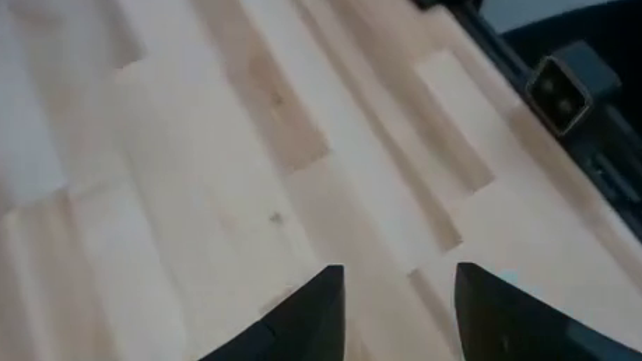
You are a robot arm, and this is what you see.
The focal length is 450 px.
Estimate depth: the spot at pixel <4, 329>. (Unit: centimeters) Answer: 29.5 centimeters
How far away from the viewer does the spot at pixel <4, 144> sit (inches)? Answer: 14.0 inches
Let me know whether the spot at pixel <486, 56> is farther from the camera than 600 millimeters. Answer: No
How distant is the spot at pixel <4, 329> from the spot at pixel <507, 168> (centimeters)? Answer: 33.9 centimeters
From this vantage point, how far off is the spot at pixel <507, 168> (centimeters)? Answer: 29.9 centimeters
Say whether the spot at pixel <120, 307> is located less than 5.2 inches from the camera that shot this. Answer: No
